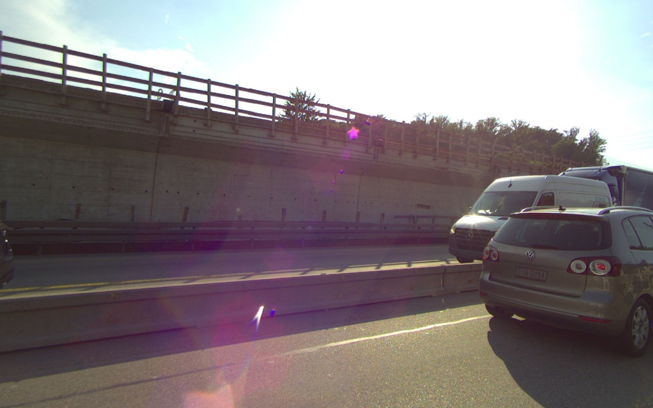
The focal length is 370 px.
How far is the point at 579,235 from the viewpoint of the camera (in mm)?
3697

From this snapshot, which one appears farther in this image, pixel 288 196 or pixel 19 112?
pixel 288 196

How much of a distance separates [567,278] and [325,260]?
6.77 metres

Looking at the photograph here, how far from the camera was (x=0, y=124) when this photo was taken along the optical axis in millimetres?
11426

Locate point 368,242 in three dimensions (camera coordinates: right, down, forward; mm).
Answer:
(1734, 1569, 15526)

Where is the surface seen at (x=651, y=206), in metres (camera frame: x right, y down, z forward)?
(18.50, 0.12, 21.40)

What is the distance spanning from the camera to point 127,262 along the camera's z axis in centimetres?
871

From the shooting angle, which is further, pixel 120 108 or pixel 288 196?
pixel 288 196

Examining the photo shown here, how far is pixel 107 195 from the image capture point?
530 inches

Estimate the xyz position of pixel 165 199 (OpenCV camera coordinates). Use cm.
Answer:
(-641, -17, 1454)

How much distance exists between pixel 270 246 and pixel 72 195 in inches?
285

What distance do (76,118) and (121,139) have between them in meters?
1.53

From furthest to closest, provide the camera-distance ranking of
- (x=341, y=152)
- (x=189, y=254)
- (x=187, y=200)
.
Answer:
(x=341, y=152) → (x=187, y=200) → (x=189, y=254)

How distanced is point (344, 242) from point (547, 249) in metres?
11.2

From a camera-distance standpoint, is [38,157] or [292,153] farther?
[292,153]

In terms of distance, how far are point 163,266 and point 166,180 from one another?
23.3ft

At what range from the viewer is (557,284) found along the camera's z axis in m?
3.56

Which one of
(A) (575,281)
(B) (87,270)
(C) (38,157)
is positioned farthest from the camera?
(C) (38,157)

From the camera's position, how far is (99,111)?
12332mm

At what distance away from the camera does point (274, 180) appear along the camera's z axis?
17.0 meters

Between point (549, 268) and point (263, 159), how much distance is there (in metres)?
14.1

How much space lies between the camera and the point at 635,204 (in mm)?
20056

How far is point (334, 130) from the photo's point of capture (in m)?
17.5
